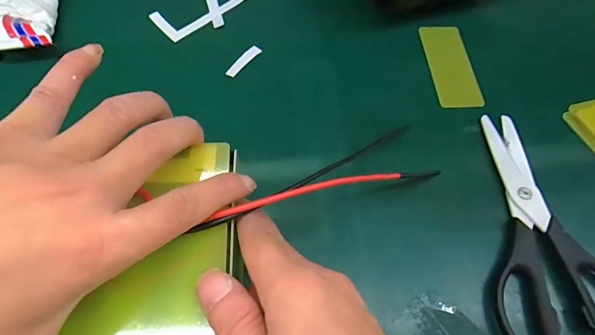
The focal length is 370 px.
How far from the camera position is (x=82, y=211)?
0.147m

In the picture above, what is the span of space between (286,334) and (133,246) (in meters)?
0.073

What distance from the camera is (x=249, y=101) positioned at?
31.9 centimetres

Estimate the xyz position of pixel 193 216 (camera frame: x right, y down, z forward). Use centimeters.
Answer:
(-4.9, 2.3, 17.3)

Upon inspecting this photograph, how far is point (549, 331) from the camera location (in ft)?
0.773

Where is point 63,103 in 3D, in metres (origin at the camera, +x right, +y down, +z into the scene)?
(-0.116, -0.032, 0.182)

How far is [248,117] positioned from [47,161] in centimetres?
17.3

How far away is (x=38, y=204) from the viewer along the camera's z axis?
139 mm

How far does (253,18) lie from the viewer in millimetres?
361

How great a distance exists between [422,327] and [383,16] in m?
0.277

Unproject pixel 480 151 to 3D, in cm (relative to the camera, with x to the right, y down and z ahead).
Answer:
(15.2, -1.3, 30.6)

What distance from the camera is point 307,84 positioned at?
32.7 cm

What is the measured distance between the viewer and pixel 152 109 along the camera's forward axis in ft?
0.634

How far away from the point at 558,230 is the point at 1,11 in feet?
1.568

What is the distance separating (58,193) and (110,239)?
2.8cm

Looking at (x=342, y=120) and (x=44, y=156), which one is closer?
(x=44, y=156)

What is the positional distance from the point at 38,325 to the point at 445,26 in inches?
15.24

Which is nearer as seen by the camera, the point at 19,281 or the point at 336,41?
the point at 19,281

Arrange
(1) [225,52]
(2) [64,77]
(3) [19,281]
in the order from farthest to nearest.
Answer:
1. (1) [225,52]
2. (2) [64,77]
3. (3) [19,281]

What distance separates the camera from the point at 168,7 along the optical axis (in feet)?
1.184

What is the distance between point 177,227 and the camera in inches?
6.61

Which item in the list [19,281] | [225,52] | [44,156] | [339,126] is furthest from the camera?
[225,52]

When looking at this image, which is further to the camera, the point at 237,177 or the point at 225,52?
the point at 225,52
